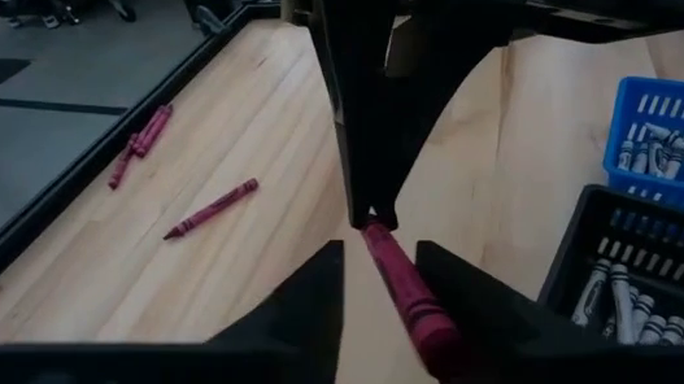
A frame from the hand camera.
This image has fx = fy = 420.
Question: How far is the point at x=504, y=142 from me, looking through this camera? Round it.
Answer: 0.37m.

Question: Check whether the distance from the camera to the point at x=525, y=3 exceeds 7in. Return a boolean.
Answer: False

